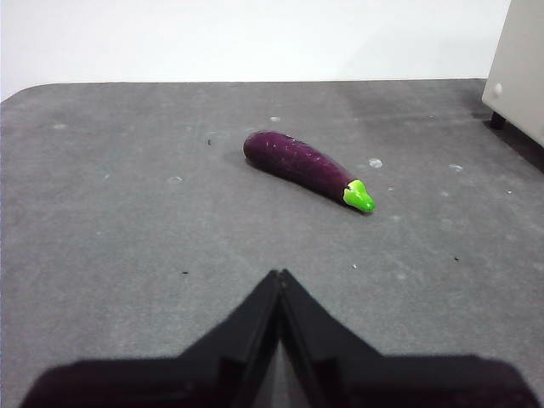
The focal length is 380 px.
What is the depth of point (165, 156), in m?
0.469
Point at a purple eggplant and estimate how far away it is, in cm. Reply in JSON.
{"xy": [307, 167], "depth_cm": 39.4}
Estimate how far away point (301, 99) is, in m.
0.650
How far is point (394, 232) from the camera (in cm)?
34.8
